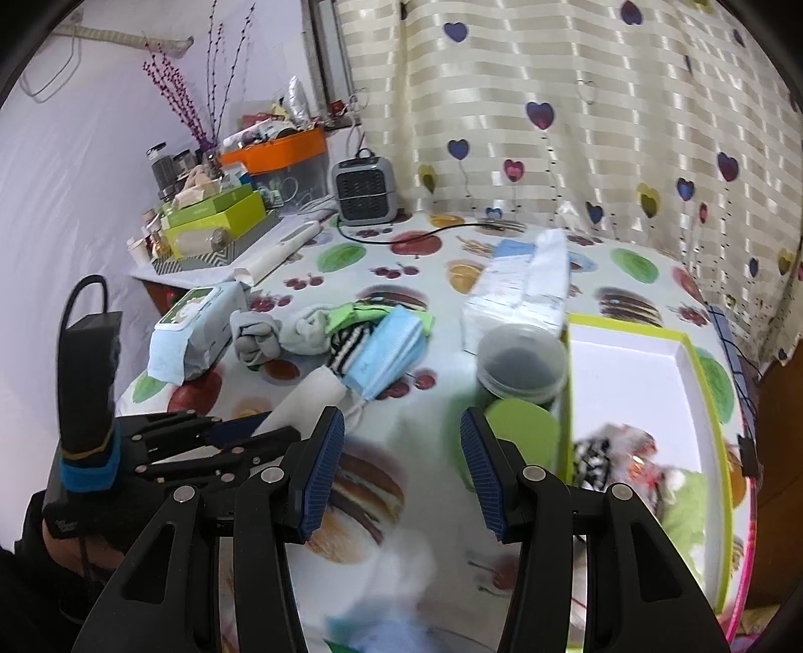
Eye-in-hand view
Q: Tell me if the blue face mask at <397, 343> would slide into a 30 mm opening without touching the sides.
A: No
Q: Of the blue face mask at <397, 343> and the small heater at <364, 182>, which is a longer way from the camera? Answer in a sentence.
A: As for the blue face mask at <397, 343> and the small heater at <364, 182>, the farther away is the small heater.
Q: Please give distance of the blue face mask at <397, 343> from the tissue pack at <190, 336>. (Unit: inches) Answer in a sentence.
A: Taking depth into account, the blue face mask at <397, 343> and the tissue pack at <190, 336> are 9 in apart.
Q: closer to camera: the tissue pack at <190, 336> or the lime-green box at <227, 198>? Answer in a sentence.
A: Depth-wise, of the tissue pack at <190, 336> and the lime-green box at <227, 198>, the nearer is the tissue pack.
